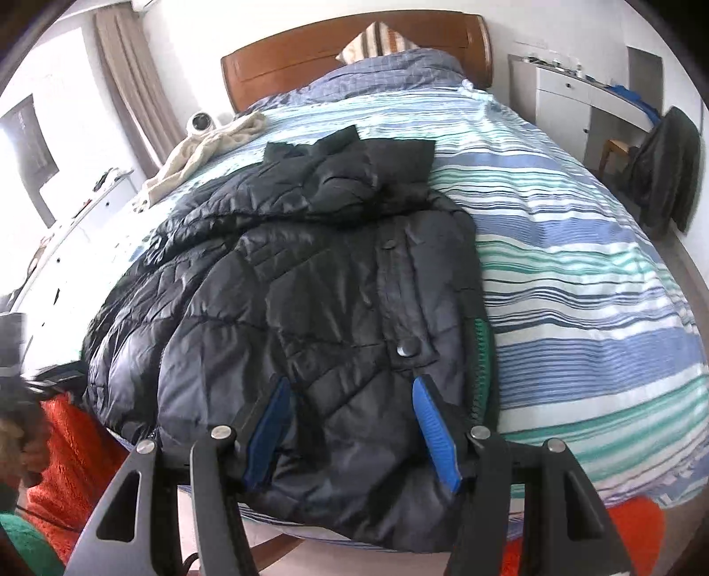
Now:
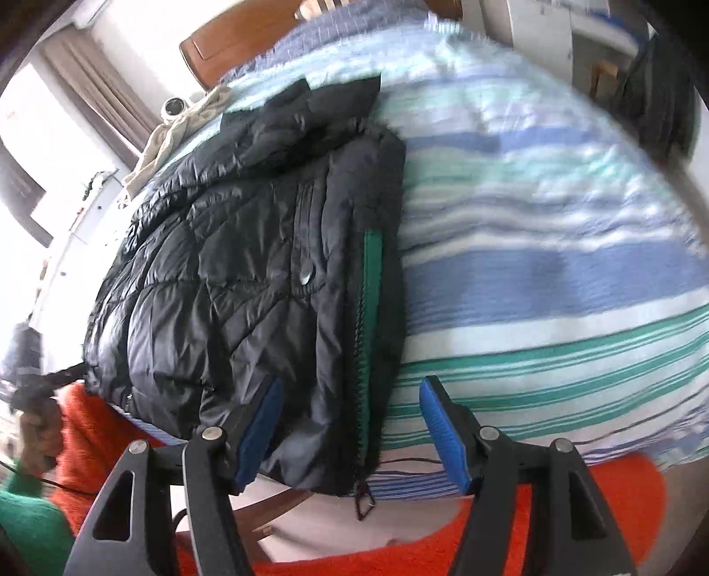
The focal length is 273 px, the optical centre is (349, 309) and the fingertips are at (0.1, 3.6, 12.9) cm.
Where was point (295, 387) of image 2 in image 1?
[408, 459]
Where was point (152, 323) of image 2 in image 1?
[204, 365]
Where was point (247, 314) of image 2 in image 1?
[341, 380]
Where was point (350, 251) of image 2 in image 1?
[465, 335]
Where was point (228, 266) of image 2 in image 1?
[308, 320]
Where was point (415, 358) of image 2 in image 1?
[506, 430]
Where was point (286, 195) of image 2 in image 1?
[366, 255]
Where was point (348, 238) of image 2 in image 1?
[462, 322]
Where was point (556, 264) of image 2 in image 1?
[597, 350]
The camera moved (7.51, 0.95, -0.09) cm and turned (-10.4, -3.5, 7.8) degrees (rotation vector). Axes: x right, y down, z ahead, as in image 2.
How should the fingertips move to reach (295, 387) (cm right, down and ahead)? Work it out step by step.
Same point in image 1: (408, 459)
Lens distortion: too large to triangulate
Depth ≈ 13.6 cm
Right of the camera ≈ -2.8 cm
Down from the camera ≈ 4.1 cm
From the fingertips = (right, down, depth) - fingertips = (-2.8, 4.1, 13.6) - (0.1, 3.6, 12.9) = (-2.9, 0.5, 0.7) cm
Would the fingertips close on that exact spot? maybe
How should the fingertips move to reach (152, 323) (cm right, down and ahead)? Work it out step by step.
Same point in image 1: (204, 365)
Lens distortion: too large to triangulate
Depth ≈ 18.5 cm
Right of the camera ≈ -16.6 cm
Down from the camera ≈ 1.2 cm
From the fingertips = (right, down, depth) - fingertips = (-16.6, 1.2, 18.5) - (0.1, 3.6, 12.9) = (-16.7, -2.4, 5.6) cm
Would the fingertips close on that exact spot? no
